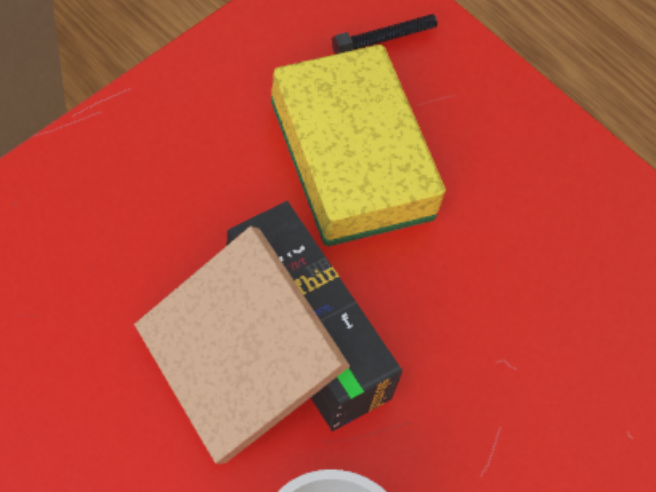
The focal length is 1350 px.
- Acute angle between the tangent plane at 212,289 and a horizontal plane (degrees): 35 deg
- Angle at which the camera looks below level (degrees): 62 deg
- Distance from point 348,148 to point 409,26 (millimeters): 99mm
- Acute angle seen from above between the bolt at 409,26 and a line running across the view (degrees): 22 deg
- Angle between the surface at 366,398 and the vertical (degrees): 1 deg
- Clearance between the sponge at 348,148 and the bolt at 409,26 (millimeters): 11mm
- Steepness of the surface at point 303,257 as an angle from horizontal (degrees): 0 deg
